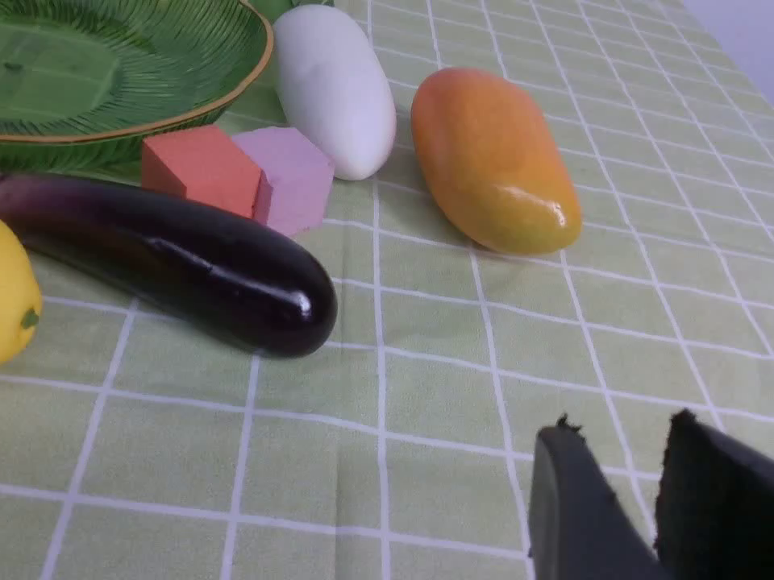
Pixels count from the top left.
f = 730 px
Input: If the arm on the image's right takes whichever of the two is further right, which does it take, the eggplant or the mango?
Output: The mango.
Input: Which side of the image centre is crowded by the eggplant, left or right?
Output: Left.
